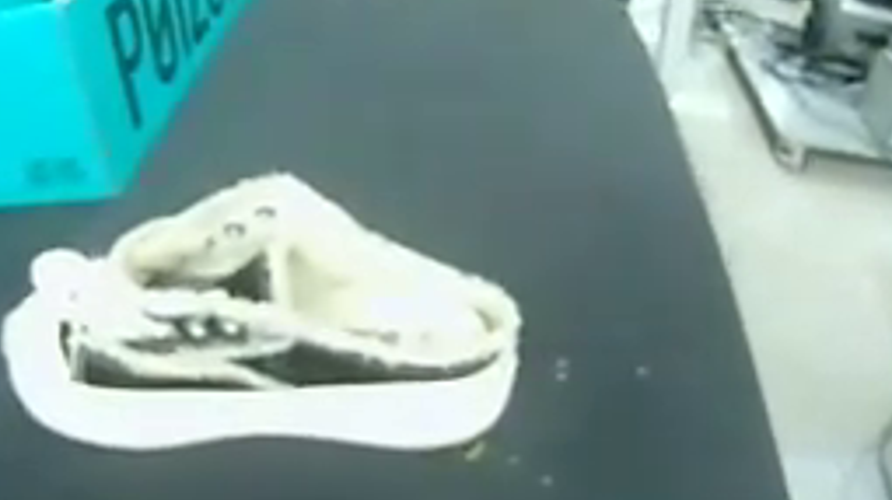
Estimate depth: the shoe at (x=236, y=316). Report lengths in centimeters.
28.8 centimeters.
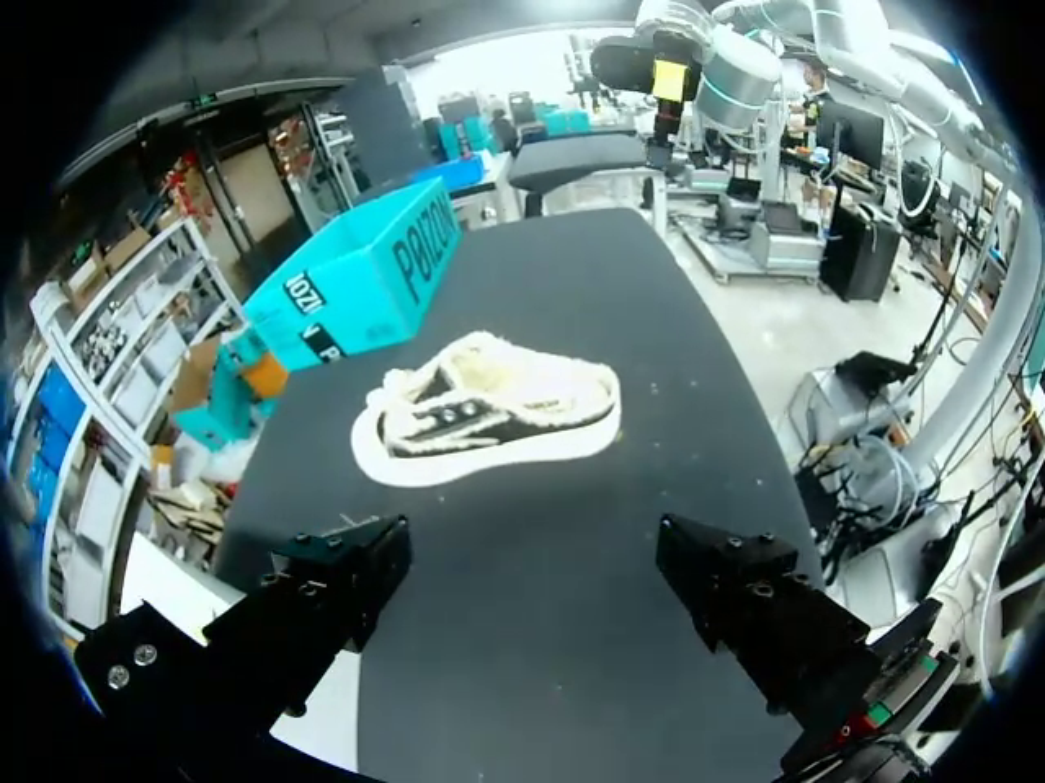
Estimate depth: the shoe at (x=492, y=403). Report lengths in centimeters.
24.5 centimeters.
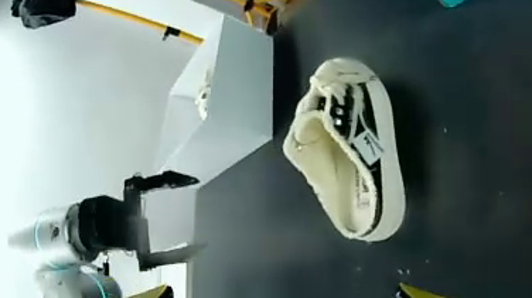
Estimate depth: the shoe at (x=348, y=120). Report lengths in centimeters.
31.6 centimeters.
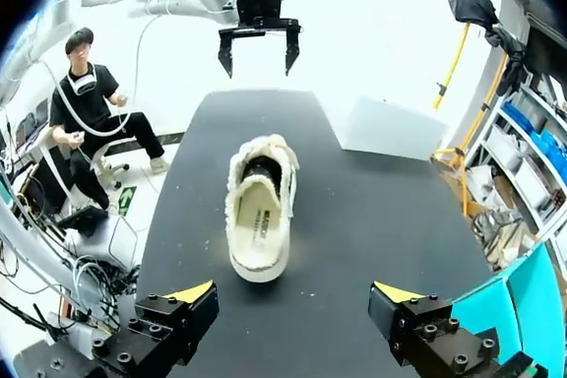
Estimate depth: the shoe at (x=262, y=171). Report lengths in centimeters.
27.9 centimeters.
